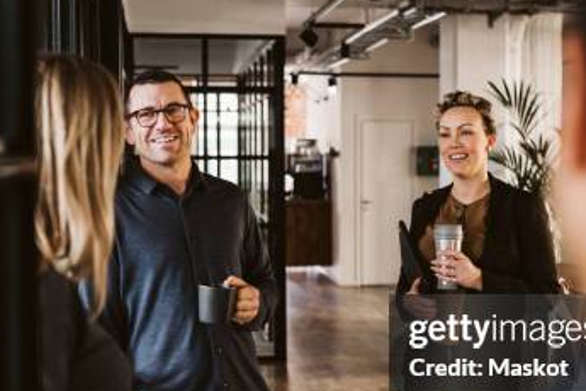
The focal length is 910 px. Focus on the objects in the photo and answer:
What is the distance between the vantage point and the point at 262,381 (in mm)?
2184

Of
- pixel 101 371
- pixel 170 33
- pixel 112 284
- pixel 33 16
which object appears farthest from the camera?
pixel 170 33

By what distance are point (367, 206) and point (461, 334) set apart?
379 inches

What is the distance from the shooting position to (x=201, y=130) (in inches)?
279

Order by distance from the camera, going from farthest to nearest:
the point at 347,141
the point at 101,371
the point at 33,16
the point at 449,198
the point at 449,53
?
the point at 347,141
the point at 449,53
the point at 449,198
the point at 101,371
the point at 33,16

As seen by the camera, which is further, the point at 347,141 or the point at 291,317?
the point at 347,141

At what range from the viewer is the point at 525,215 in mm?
3054

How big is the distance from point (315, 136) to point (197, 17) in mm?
7737

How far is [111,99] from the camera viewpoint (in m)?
1.05

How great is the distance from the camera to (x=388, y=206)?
509 inches

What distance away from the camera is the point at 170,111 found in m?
1.89

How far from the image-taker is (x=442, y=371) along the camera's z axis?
10.6 feet

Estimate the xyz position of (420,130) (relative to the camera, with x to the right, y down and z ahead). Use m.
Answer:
(1.82, -0.93, 13.03)

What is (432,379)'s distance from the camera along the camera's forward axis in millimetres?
3224

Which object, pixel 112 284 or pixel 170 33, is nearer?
pixel 112 284

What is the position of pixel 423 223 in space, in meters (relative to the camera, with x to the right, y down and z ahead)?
(0.46, 0.10, 3.19)

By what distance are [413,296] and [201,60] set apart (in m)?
4.89

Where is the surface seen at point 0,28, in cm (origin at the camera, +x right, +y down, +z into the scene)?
(-20, -11, 62)

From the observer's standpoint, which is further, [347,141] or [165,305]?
[347,141]

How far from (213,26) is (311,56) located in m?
3.46

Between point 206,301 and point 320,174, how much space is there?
11847 mm

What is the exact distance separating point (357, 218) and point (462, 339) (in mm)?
9581

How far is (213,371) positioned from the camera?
1967 mm
